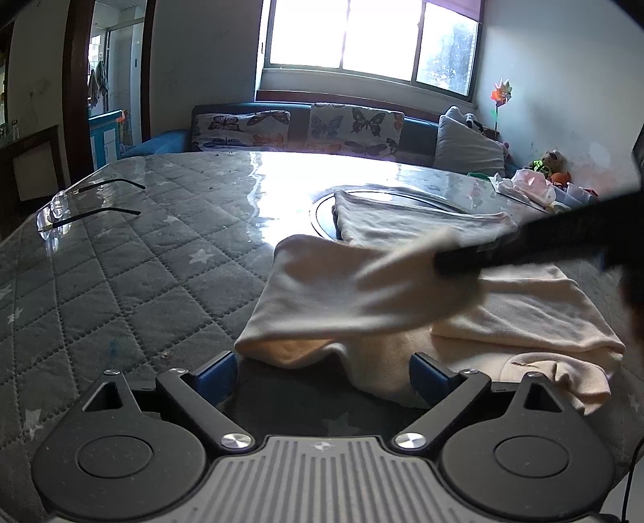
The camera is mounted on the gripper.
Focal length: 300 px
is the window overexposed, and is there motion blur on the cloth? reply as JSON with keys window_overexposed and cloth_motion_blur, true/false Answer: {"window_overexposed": true, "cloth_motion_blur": true}
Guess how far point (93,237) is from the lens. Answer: 10.5 inches
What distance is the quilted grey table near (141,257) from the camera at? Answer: 9.7 inches
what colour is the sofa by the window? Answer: Blue
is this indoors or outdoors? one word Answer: Indoors
